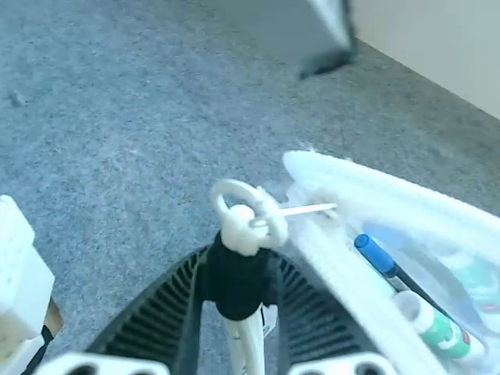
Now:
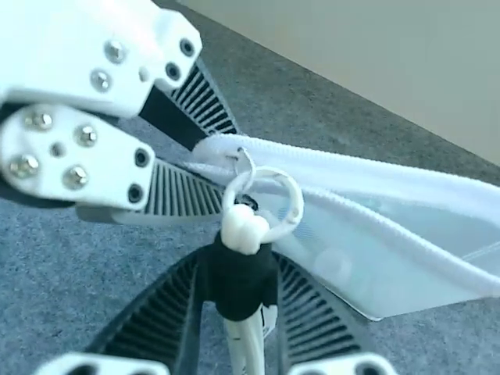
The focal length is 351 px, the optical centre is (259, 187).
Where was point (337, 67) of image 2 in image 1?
[446, 69]
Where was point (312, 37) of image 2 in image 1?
[420, 33]
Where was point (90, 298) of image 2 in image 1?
hidden
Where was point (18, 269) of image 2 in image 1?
[99, 247]
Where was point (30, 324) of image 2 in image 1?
[104, 305]
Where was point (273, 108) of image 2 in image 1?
[367, 109]
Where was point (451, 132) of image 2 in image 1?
out of view
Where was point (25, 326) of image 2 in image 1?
[98, 306]
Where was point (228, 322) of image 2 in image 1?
on the gripper
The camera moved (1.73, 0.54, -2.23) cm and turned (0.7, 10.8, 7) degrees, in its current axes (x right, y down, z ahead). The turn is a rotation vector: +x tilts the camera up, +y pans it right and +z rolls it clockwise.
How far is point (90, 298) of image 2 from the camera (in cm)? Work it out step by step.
Same point in image 1: hidden, so can't triangulate
Estimated depth ≈ 25.8 cm
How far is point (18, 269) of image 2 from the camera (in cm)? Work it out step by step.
Same point in image 1: (99, 247)
Lens distortion: small
Corrected for the turn = (99, 247) rotated by (-0.7, -10.8, -7) degrees = (20, 284)
Disparity in y = 284 - 269 = 15 px
Pixels from centre = 284 - 187 = 97 px
Depth = (focal length · move down - pixels from centre · move ahead) / disparity = (351 · 0.54 - 97 · (-2.23)) / 15 = (189.54 - (-216.31)) / 15 = 405.85 / 15 = 27.1 cm
